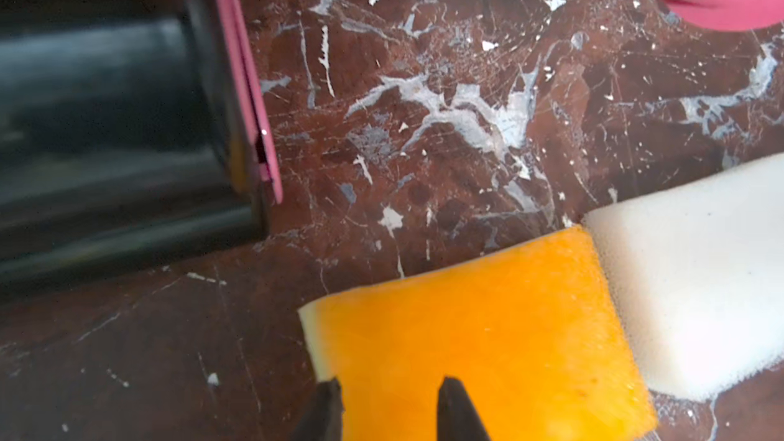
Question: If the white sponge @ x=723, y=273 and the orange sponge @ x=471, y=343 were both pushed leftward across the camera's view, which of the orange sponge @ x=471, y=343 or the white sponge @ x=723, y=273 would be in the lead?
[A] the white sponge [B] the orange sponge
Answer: B

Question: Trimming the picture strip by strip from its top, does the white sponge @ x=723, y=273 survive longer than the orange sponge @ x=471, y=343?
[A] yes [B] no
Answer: B

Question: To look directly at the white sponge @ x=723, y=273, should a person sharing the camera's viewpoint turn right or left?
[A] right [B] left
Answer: A

